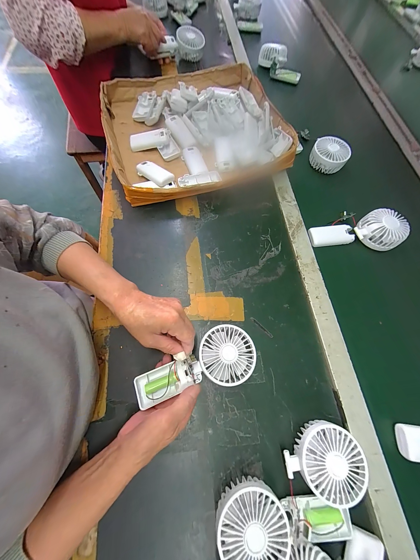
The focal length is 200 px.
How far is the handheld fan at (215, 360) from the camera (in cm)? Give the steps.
Edge pixels: (133, 381), (255, 347)
Real size ≈ 19.2 cm
Size in pixels = √((255 - 133)² + (381 - 347)²) = 127 px
Distance = focal length · real size / size in pixels = 200 · 19.2 / 127 = 30.2 cm
